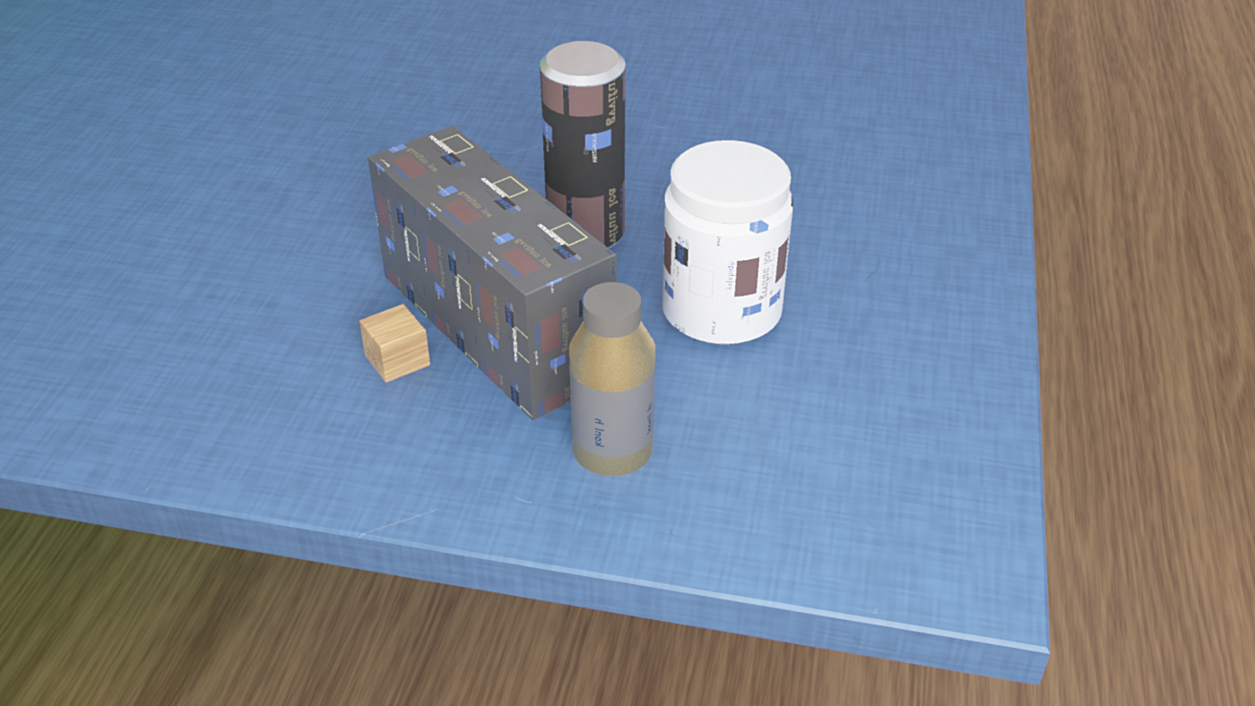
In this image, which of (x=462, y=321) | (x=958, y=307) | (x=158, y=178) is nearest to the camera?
(x=462, y=321)

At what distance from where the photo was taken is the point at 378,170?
804 mm

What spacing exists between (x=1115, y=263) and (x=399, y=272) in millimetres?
1446

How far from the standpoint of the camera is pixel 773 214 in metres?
0.768

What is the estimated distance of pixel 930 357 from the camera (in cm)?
81.2

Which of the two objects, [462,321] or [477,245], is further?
[462,321]

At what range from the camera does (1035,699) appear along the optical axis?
1407mm

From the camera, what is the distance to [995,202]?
940 millimetres

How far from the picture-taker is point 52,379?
79.4 cm

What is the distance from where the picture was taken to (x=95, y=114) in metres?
1.026

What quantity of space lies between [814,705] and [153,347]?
2.788 feet

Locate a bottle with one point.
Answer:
(612, 383)

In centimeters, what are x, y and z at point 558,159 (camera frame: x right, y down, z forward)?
(-4.4, -12.4, 84.3)

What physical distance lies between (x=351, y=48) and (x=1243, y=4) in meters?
2.164

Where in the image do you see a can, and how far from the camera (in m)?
(585, 135), 0.826 m

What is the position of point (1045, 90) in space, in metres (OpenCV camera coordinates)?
(0.753, -0.473, 2.383)

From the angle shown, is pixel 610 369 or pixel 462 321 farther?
pixel 462 321

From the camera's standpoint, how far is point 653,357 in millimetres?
700

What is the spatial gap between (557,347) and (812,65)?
0.457m
